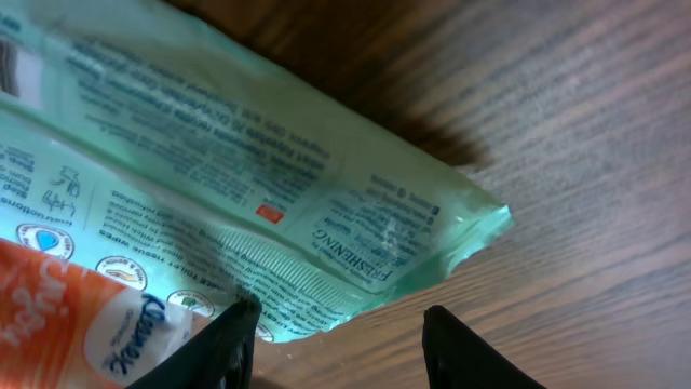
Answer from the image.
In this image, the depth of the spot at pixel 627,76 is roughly 7.0 centimetres.
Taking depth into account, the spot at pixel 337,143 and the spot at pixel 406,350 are 12.4 centimetres apart.
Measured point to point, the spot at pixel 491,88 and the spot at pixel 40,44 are 8.7 centimetres apart.
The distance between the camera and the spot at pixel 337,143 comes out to 7.2 centimetres.
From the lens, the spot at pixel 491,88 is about 7.5 centimetres away.
